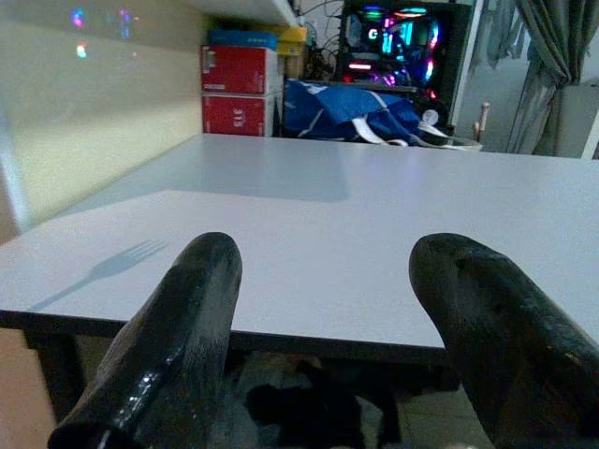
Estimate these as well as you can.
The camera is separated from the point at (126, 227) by 386 mm.
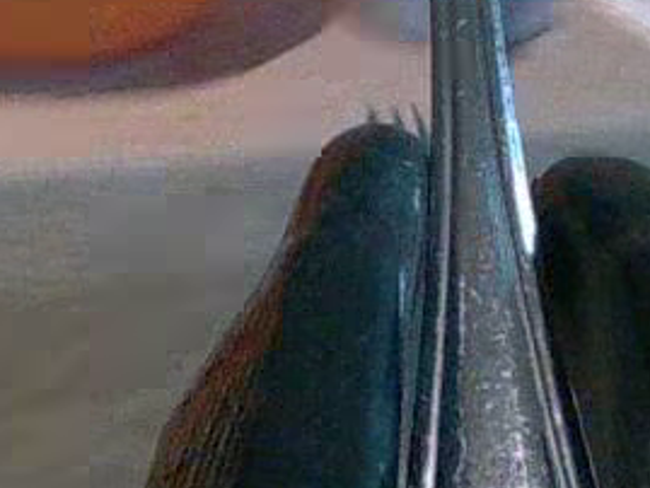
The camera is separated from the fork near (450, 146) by 92 mm.
